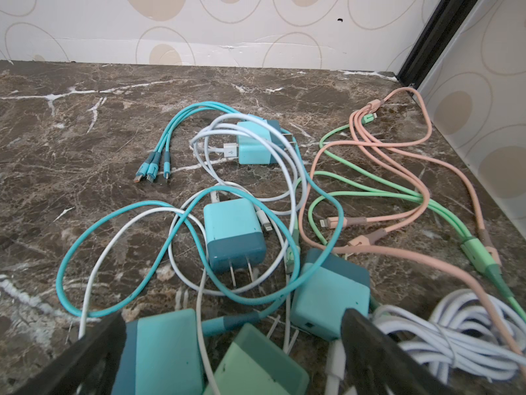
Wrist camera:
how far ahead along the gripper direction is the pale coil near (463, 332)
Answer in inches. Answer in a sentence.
Looking down the gripper's axis, the fingertips are behind the pale coil near (463, 332) by 1.2 inches.
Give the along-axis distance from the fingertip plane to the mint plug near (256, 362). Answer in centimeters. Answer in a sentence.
The along-axis distance from the fingertips to the mint plug near (256, 362) works out to 0.6 centimeters.
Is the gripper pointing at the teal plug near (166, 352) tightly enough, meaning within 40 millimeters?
no
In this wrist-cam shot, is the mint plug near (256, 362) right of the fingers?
yes
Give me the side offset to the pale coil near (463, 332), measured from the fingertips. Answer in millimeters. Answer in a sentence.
The arm's lateral step to align the jaws with the pale coil near (463, 332) is 151 millimeters right.
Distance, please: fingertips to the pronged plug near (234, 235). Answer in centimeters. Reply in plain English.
Straight-line range from the fingertips to the pronged plug near (234, 235): 6.6 centimeters.
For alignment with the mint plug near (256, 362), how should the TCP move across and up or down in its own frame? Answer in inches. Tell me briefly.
Go 0.5 inches right and 1.5 inches down.
